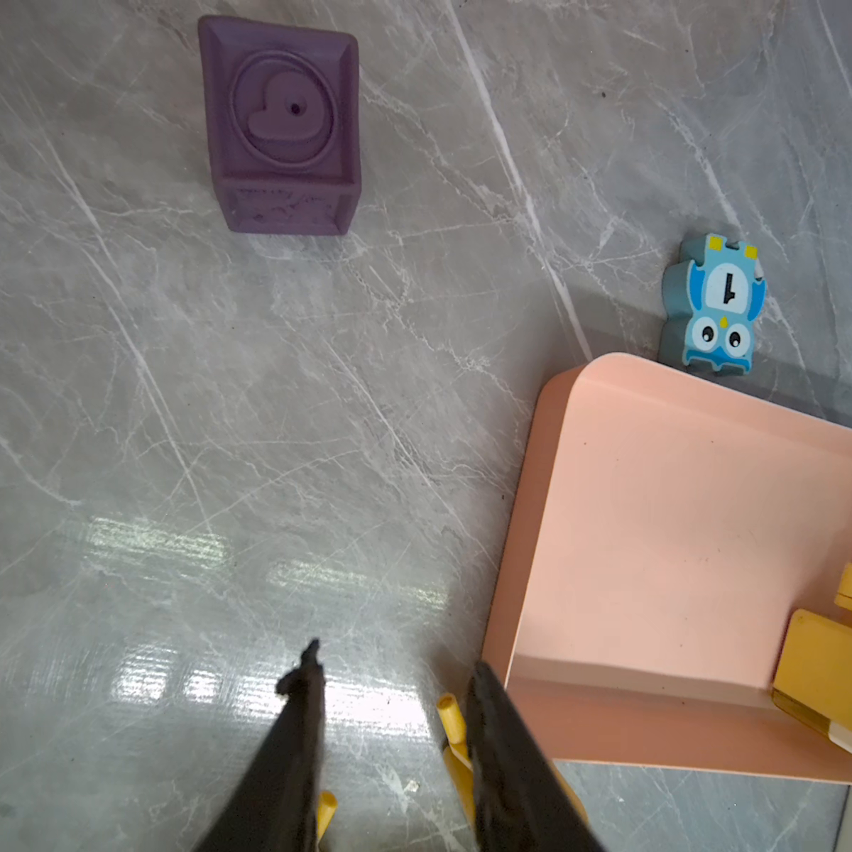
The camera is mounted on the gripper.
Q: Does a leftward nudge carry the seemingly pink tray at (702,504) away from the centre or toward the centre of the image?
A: toward the centre
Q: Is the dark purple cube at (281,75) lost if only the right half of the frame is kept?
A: yes
